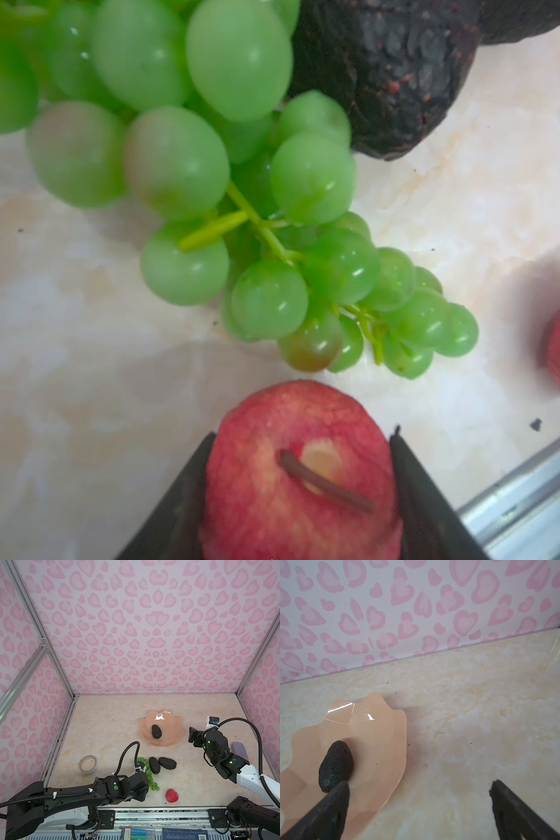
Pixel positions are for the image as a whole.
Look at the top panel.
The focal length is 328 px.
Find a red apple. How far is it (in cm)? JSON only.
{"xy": [301, 486], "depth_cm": 6.6}
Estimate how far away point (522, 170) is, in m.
0.145
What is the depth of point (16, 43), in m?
0.065
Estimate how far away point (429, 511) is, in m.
0.065
